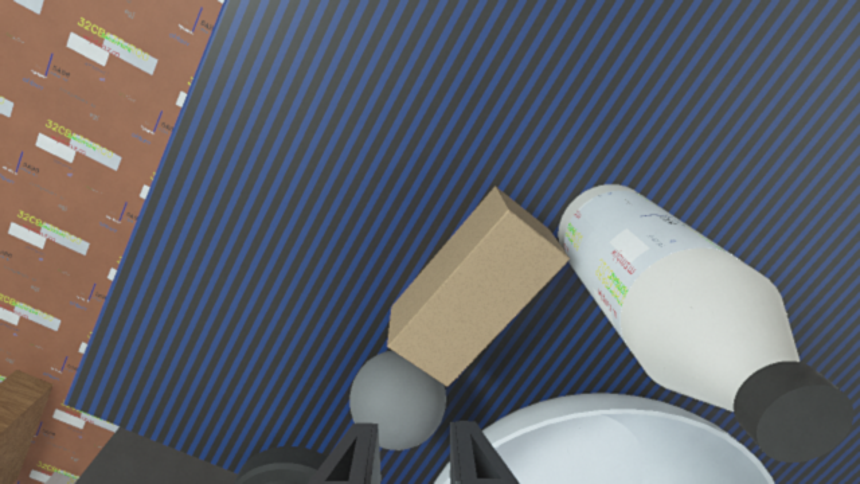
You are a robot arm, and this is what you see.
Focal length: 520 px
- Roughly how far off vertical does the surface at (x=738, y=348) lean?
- 26 degrees
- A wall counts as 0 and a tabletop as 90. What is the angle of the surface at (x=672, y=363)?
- 25 degrees
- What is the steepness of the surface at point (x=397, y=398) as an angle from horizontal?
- 38 degrees
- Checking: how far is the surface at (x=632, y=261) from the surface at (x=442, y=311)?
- 108 millimetres
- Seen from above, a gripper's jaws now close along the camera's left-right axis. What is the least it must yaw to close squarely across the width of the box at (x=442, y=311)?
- 42 degrees
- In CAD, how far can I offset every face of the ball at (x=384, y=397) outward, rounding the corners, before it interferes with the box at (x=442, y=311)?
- 6 millimetres
